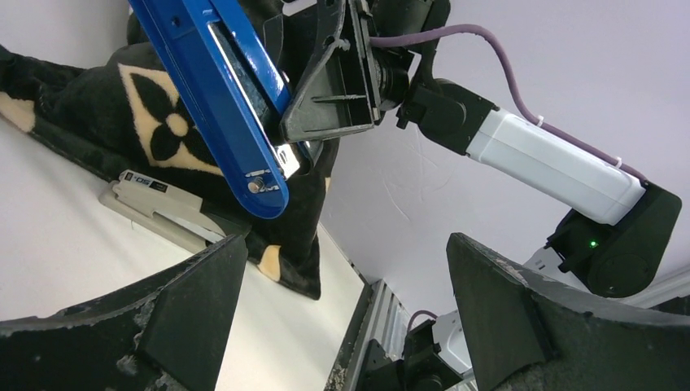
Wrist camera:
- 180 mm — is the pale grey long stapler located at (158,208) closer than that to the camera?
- No
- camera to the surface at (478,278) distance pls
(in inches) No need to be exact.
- Around 4 in
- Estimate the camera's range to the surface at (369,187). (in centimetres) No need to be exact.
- Around 78 cm
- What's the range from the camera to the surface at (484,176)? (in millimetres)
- Around 721 mm
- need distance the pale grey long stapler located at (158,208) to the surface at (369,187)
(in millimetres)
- Around 473 mm
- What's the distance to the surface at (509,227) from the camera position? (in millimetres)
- Around 739 mm
